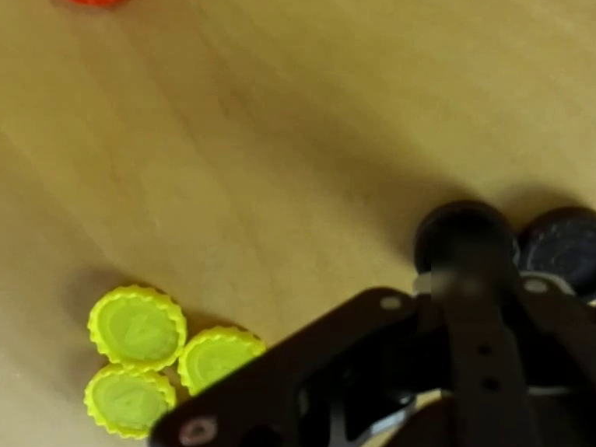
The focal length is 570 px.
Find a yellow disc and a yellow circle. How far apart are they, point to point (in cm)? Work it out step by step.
Yellow disc: pixel (137, 323), depth ≈ 18.7 cm
Yellow circle: pixel (223, 347), depth ≈ 18.9 cm
Difference in the image plane ≈ 2.9 cm
Depth difference = 18.9 - 18.7 = 0.2 cm
Distance = √(difference in the image plane² + depth difference²) = √(2.9² + 0.2²) = 2.9 cm
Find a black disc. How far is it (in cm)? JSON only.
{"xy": [569, 240], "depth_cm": 16.7}
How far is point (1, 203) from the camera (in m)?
0.178
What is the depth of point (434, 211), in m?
0.171
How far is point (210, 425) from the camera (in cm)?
8.6
